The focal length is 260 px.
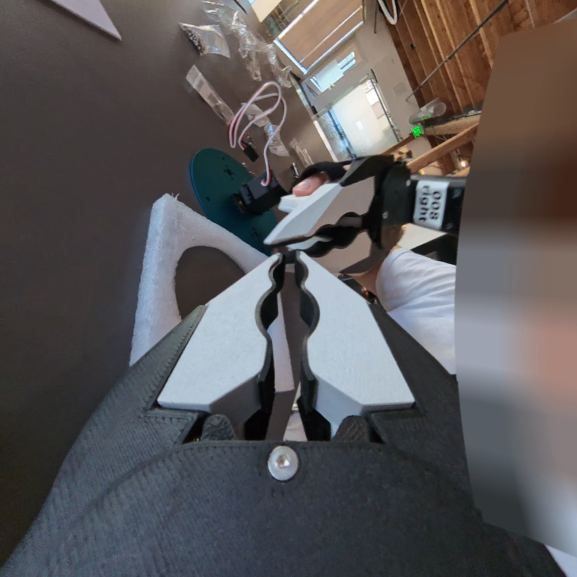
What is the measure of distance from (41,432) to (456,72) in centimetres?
653.7

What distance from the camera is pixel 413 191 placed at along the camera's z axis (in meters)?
0.234

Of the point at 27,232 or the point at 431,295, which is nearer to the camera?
the point at 27,232

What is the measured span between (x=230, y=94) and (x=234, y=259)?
0.282m

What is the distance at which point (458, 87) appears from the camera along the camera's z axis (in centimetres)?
455.2

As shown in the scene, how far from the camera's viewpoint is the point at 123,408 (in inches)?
2.58

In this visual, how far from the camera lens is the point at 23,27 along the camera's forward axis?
0.143m

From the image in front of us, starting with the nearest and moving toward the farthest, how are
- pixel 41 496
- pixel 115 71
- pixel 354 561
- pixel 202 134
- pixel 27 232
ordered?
pixel 354 561
pixel 41 496
pixel 27 232
pixel 115 71
pixel 202 134

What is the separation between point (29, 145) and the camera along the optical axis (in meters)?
0.123

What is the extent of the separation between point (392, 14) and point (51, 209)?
16.042 ft

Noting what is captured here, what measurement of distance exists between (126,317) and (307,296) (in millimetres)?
93

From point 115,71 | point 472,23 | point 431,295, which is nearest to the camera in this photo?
point 115,71

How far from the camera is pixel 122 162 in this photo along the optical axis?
0.165 metres

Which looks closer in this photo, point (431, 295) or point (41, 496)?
point (41, 496)

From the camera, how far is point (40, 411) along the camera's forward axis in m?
0.096

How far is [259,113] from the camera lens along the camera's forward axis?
0.402 metres

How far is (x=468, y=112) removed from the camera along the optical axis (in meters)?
4.680

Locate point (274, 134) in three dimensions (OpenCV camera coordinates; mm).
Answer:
(-22, -250, 416)

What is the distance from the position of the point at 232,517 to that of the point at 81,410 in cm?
9.3

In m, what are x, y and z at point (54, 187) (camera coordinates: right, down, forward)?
(-0.112, -0.049, 0.126)

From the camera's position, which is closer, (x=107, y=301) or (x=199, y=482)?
(x=199, y=482)

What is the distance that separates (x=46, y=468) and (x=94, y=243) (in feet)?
0.306

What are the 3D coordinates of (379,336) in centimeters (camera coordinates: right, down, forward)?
(2.9, 1.5, 8.3)
